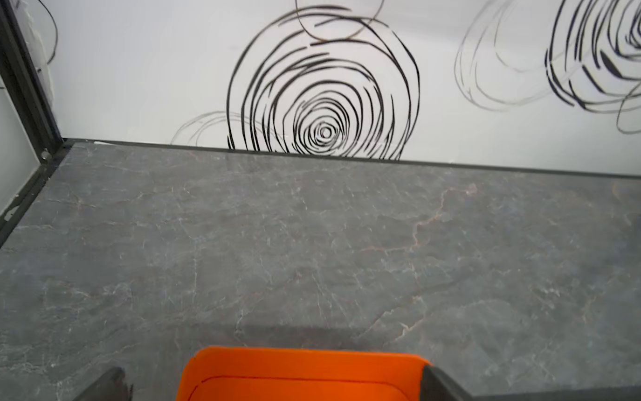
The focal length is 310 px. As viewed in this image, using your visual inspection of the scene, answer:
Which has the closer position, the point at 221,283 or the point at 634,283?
the point at 221,283

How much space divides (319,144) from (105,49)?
34.5 cm

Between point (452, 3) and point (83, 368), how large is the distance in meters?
0.569

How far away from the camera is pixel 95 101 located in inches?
16.97

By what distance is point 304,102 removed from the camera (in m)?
0.497

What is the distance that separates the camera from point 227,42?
42.3 cm

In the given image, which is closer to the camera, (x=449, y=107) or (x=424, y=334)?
(x=424, y=334)

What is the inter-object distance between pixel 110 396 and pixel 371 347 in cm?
25.8

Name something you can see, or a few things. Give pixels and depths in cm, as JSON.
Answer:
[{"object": "orange tray", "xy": [306, 361], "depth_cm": 23.2}]

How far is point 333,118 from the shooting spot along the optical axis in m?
0.523

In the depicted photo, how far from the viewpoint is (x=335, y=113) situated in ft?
1.700

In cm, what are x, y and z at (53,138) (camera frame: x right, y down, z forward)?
(-40.5, -8.8, 42.2)

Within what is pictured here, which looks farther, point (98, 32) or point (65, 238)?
point (98, 32)

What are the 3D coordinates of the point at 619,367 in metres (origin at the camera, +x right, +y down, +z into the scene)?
(0.287, 0.152, 0.350)

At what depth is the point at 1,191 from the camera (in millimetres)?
351

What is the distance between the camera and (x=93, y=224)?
0.320 m

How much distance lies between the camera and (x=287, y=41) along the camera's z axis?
1.447 ft

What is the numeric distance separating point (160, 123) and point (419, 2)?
15.98 inches
